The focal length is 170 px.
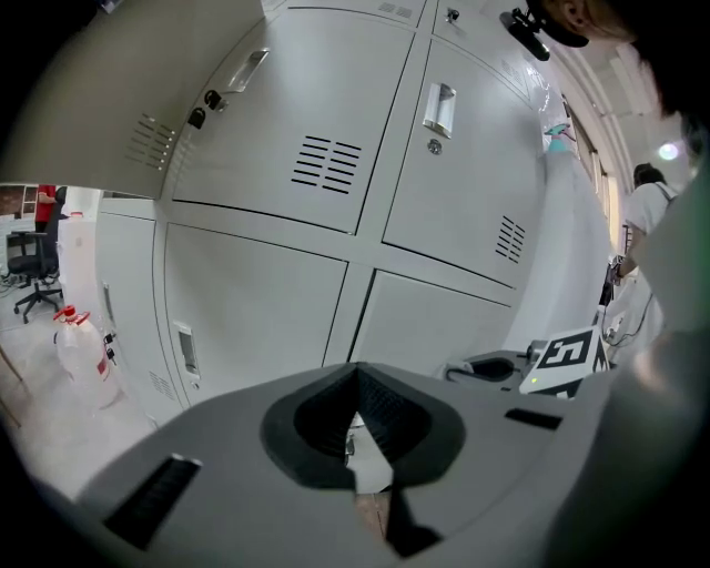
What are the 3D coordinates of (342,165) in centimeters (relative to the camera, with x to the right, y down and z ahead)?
(-1.6, -13.0, 16.2)

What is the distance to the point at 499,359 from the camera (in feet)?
0.581

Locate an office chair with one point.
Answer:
(28, 261)

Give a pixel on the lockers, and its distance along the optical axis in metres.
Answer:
(279, 134), 0.145 metres

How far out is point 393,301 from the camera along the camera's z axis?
0.592 ft

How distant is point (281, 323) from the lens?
193 millimetres

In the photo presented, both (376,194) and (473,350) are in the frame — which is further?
(473,350)

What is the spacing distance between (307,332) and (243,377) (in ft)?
0.449

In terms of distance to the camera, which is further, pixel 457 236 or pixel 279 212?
pixel 457 236

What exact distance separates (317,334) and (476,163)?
0.319 m

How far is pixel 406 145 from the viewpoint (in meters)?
0.163

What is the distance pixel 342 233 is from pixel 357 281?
0.057 m

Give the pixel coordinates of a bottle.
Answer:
[81, 345]

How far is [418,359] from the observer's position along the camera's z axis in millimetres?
211

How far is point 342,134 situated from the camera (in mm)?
153

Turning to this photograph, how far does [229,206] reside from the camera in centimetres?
15.7

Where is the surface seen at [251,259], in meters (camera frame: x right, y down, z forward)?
(-0.121, -0.028, 0.173)

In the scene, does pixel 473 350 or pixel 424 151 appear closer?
pixel 424 151

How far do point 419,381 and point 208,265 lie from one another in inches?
9.73

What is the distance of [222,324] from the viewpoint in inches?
7.24
